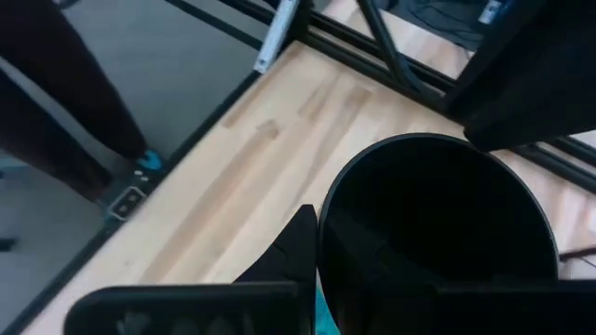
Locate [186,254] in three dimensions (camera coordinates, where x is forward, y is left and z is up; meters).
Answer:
(0.417, 0.151, -0.120)

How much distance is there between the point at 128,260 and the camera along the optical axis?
1.339ft

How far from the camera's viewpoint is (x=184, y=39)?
171.5cm

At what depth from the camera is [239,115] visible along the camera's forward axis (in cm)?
52.0

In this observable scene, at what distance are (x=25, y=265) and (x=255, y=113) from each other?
1.187 meters

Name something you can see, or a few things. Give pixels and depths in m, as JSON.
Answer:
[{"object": "black cup", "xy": [438, 223], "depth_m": 0.136}]

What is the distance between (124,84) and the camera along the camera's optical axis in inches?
60.94

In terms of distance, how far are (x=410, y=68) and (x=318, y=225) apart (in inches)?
22.16

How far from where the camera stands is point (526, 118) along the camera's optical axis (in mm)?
83

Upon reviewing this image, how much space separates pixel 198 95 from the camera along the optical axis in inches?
61.27

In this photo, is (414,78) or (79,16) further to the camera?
(79,16)

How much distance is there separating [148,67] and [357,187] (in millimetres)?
1773

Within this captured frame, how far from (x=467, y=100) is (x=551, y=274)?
61 millimetres

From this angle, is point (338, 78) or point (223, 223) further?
point (338, 78)

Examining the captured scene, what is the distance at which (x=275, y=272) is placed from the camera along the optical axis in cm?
6.1

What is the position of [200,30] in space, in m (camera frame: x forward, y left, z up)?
(1.756, 0.556, 0.795)

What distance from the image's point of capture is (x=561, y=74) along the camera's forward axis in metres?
0.075

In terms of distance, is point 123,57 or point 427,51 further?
point 123,57
